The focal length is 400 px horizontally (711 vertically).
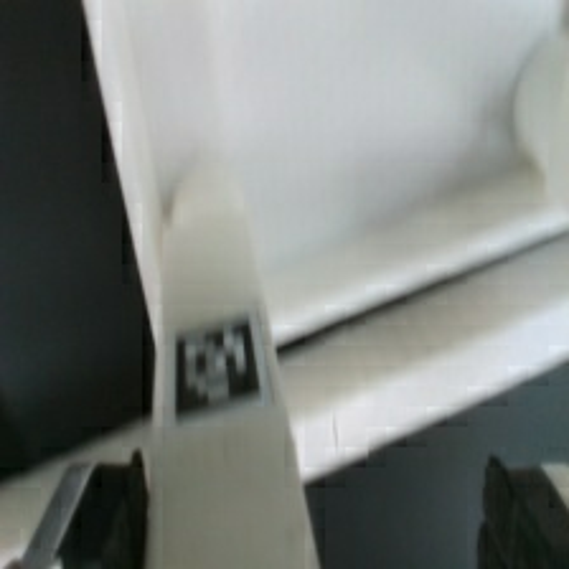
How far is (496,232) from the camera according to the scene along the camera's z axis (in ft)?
0.682

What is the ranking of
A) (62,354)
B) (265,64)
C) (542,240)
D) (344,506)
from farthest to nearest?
(344,506) → (542,240) → (62,354) → (265,64)

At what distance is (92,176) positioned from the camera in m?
0.172

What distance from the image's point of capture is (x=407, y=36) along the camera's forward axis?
0.175 meters

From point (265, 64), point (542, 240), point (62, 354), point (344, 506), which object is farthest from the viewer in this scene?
point (344, 506)

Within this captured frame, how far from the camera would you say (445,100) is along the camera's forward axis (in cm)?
18.6

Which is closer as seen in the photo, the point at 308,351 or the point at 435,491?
the point at 308,351

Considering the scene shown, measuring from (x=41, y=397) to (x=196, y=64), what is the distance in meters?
0.119

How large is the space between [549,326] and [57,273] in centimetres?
23.3

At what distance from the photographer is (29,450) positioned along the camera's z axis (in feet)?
0.658

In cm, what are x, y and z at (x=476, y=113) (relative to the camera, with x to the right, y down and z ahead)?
(8.8, -4.4, 19.0)

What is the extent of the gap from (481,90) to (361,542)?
0.164 meters

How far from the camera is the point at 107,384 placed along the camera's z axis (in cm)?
19.9

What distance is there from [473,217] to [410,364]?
55 millimetres

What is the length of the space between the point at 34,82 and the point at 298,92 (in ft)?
0.349

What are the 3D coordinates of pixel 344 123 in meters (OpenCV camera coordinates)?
(0.025, -0.040, 0.181)

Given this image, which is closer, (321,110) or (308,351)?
(321,110)

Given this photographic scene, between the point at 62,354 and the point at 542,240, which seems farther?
the point at 542,240

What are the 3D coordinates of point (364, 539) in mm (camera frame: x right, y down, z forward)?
(48, 93, 255)

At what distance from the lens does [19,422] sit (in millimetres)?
196

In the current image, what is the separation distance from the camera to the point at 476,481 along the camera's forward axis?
0.850 ft

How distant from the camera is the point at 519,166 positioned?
0.659 feet

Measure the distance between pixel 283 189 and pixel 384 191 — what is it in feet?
0.162
